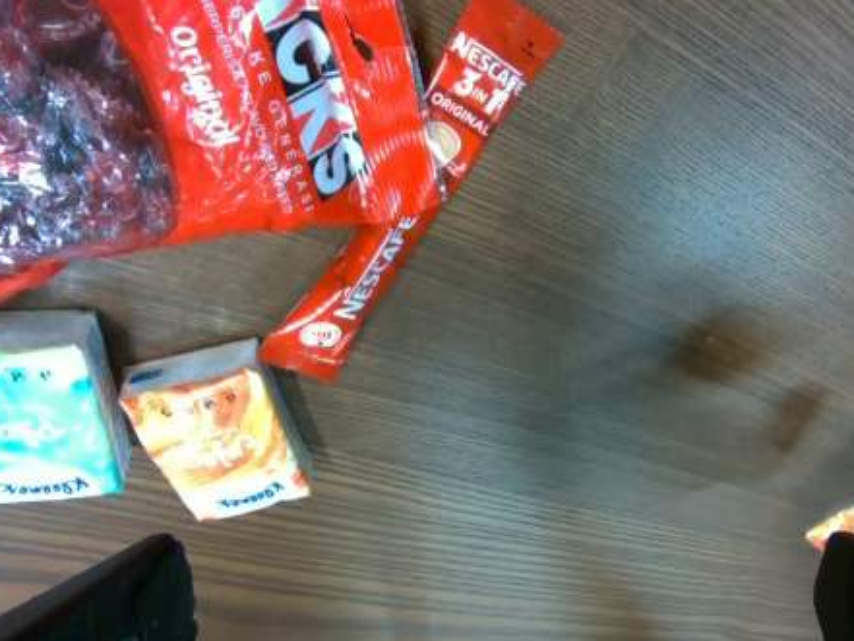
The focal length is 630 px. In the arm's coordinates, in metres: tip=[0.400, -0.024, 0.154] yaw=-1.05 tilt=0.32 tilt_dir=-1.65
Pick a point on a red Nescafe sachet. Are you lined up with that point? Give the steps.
Red Nescafe sachet: at (407, 190)
Going straight down, the gripper lands at: (386, 192)
Offset right in the image ≈ 0.007 m
Offset up in the image ≈ 0.000 m
Image right, in the arm's axes = (cos(yaw), sin(yaw)) = (cos(-1.05), sin(-1.05)) = (0.498, -0.867)
Image up, in the arm's axes = (-sin(yaw), cos(yaw)) = (0.867, 0.498)
Move = offset right · image right + offset up · image up = 0.007 · (0.498, -0.867) + 0.000 · (0.867, 0.498) = (0.003, -0.006) m
New position = tip + move = (0.400, -0.024) + (0.003, -0.006) = (0.403, -0.030) m
Length of the move = √(0.003² + (-0.006)²) = 0.007 m
Lined up (within 0.02 m)? 0.007 < 0.02, so yes
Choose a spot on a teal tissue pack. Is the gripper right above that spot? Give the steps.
Teal tissue pack: at (16, 407)
Going straight down, the gripper lands at: (386, 192)
Offset right in the image ≈ -0.132 m
Offset up in the image ≈ -0.059 m
Image right, in the arm's axes = (cos(yaw), sin(yaw)) = (cos(-1.05), sin(-1.05)) = (0.498, -0.867)
Image up, in the arm's axes = (-sin(yaw), cos(yaw)) = (0.867, 0.498)
Move = offset right · image right + offset up · image up = -0.132 · (0.498, -0.867) + (-0.059) · (0.867, 0.498) = (-0.117, 0.085) m
New position = tip + move = (0.400, -0.024) + (-0.117, 0.085) = (0.283, 0.061) m
Length of the move = √((-0.117)² + 0.085²) = 0.145 m
Lined up (within 0.02 m)? 0.145 ≥ 0.02, so no
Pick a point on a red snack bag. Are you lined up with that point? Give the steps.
Red snack bag: at (233, 113)
Going straight down, the gripper lands at: (386, 192)
Offset right in the image ≈ -0.039 m
Offset up in the image ≈ 0.035 m
Image right, in the arm's axes = (cos(yaw), sin(yaw)) = (cos(-1.05), sin(-1.05)) = (0.498, -0.867)
Image up, in the arm's axes = (-sin(yaw), cos(yaw)) = (0.867, 0.498)
Move = offset right · image right + offset up · image up = -0.039 · (0.498, -0.867) + 0.035 · (0.867, 0.498) = (0.011, 0.051) m
New position = tip + move = (0.400, -0.024) + (0.011, 0.051) = (0.411, 0.027) m
Length of the move = √(0.011² + 0.051²) = 0.052 m
Lined up (within 0.02 m)? 0.052 ≥ 0.02, so no
